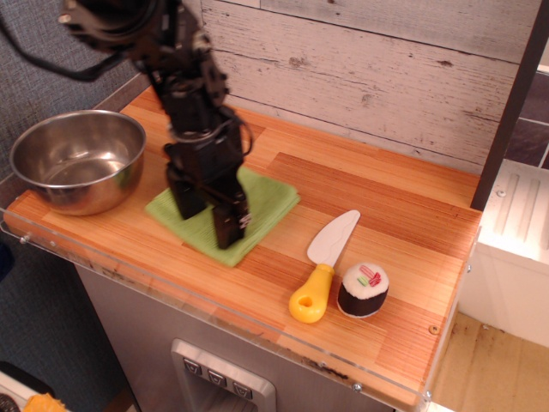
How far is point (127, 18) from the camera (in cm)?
25.8
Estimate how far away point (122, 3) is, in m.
0.240
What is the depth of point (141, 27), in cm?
26.0
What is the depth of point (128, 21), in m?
0.261
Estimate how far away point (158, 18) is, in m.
0.263
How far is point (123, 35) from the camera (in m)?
0.264
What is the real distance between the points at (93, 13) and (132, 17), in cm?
2.1
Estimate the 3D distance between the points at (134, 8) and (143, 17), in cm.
1.1
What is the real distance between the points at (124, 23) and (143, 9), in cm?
1.3
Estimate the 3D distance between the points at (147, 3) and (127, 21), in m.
0.014
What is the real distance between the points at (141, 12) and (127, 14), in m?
0.007
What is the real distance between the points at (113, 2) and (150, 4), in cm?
2.5
